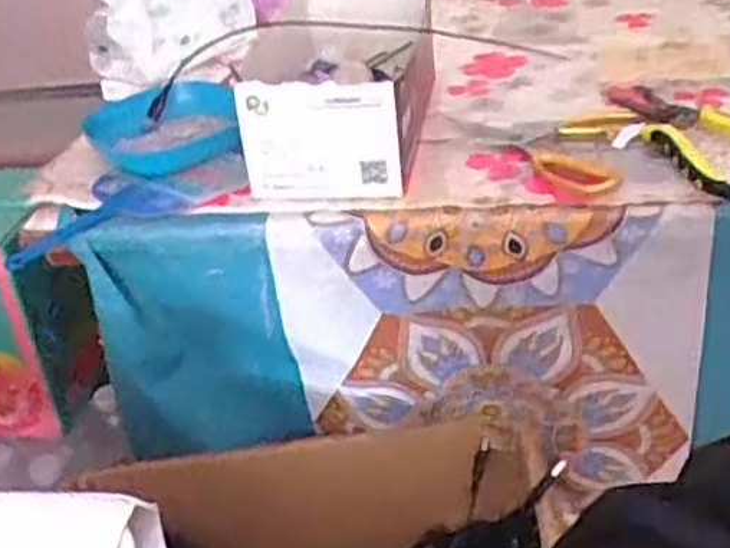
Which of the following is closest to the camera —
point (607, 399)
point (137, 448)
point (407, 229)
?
point (407, 229)

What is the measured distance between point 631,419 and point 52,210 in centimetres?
48.9

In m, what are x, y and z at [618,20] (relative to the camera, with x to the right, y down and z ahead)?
(0.262, -0.261, 0.953)

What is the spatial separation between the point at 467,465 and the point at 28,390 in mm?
445

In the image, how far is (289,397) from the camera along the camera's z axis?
79.9 centimetres

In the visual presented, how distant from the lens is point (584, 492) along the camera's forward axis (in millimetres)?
800

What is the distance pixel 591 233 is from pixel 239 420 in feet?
1.142

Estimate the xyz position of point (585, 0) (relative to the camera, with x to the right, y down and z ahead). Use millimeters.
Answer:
(238, -294, 992)

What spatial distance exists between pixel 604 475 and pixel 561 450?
47 millimetres

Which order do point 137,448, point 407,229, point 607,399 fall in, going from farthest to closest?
point 137,448 → point 607,399 → point 407,229

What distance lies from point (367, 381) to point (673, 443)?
25.7 centimetres

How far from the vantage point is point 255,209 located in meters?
0.705

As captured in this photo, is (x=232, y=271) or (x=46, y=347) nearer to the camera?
(x=232, y=271)

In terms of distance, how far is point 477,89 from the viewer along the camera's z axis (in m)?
0.837

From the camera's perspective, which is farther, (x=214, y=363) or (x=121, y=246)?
(x=214, y=363)

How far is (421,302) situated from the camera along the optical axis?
0.706m

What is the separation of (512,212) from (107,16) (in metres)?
0.418

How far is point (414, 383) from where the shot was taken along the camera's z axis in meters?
0.760

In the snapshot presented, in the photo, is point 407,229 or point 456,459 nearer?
point 407,229

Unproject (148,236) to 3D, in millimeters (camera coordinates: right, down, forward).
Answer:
(-162, -28, 692)

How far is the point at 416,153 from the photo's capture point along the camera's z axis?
721 mm

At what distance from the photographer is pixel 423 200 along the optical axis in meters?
0.687

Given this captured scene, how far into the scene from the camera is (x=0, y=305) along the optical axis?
2.836 feet
